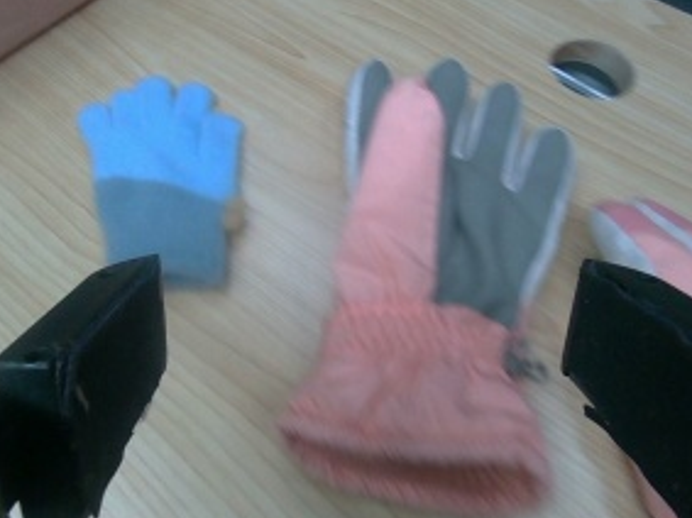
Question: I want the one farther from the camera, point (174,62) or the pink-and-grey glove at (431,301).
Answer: It would be point (174,62).

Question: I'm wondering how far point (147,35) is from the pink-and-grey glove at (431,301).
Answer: About 9.8 in apart.

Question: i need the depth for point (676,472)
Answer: About 2.9 in from the camera.

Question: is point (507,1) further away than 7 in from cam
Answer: yes

